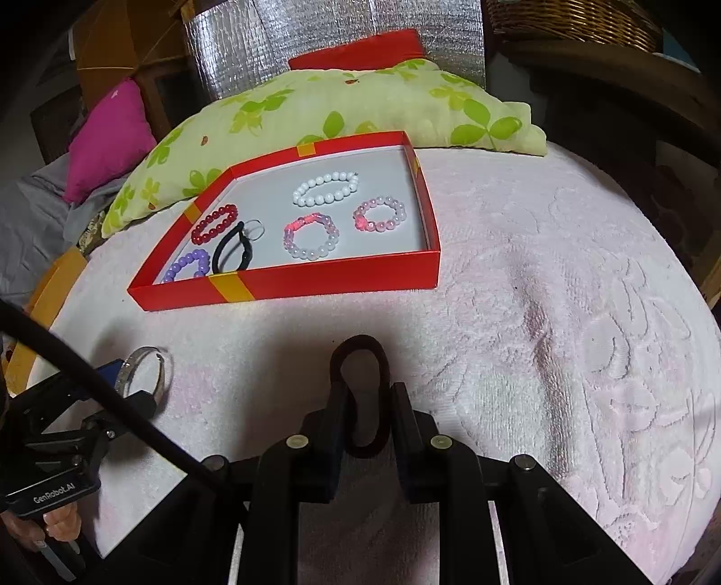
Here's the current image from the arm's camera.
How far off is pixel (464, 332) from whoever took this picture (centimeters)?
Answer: About 15.2 cm.
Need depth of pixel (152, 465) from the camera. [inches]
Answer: About 4.7 in.
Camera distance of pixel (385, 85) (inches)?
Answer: About 11.3 in.
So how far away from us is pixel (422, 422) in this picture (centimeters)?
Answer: About 9.1 cm.
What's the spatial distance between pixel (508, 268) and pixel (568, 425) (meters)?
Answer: About 0.117 m.
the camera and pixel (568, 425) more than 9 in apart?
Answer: No.
